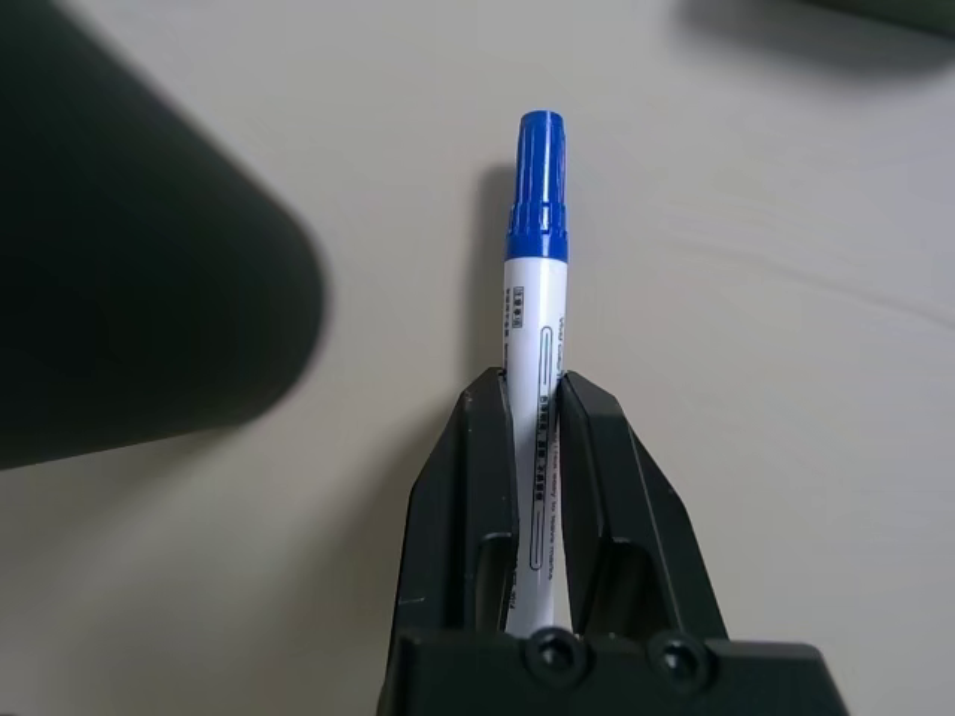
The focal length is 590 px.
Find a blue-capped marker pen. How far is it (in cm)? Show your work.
Position in the image: (534, 264)
Edge pixels: (506, 373), (561, 373)
Size in pixels = 561 - 506 = 55 px
True size ≈ 1.1 cm
Distance from the camera = focal length · true size / size in pixels = 590 · 1.1 / 55 = 11.8 cm
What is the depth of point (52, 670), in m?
0.15
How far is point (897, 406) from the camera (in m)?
0.12
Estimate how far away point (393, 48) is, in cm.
15.1
